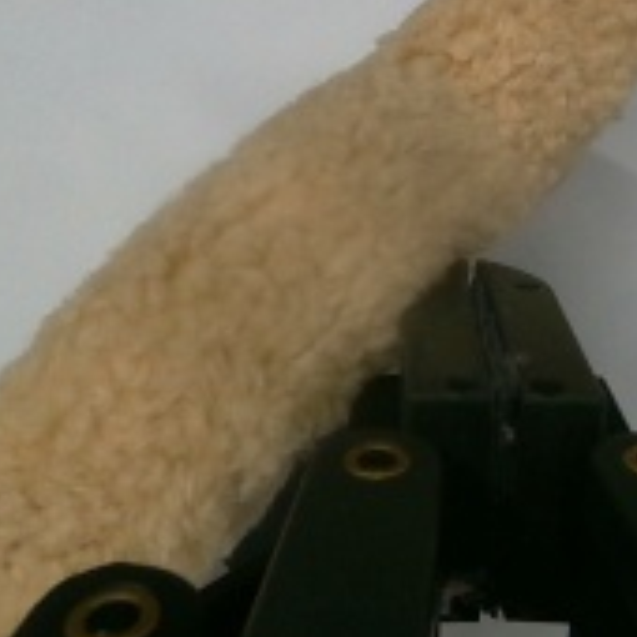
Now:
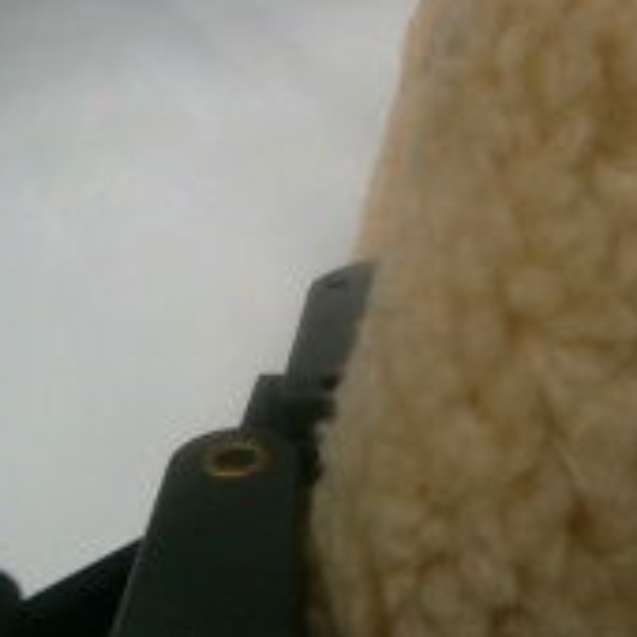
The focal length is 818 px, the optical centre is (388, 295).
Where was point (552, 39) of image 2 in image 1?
moved
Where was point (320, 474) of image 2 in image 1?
on the gripper
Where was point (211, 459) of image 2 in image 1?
on the gripper
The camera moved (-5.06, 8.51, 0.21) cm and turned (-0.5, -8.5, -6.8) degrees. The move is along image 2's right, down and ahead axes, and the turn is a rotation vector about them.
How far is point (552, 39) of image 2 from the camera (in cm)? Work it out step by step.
Match in image 1: it moved, so can't triangulate
Estimated depth: about 6.1 cm
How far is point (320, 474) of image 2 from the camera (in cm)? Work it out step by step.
Match in image 1: it moves with the camera, so can't triangulate
Estimated depth: about 7.7 cm
